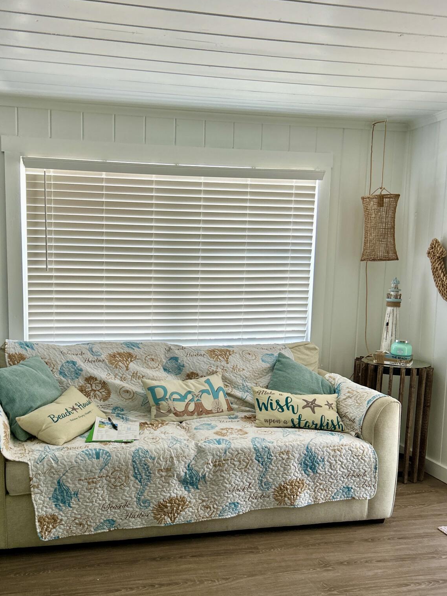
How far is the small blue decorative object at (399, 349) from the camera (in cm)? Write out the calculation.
Edges: (390, 349), (412, 349)
Physical span ≈ 13.3 cm
Span in the image = 412 − 390 = 22 px
Focal length ≈ 590 px
Distance from the camera = focal length × physical span / span in the image = 590 × 13.3 / 22 = 356.7 cm
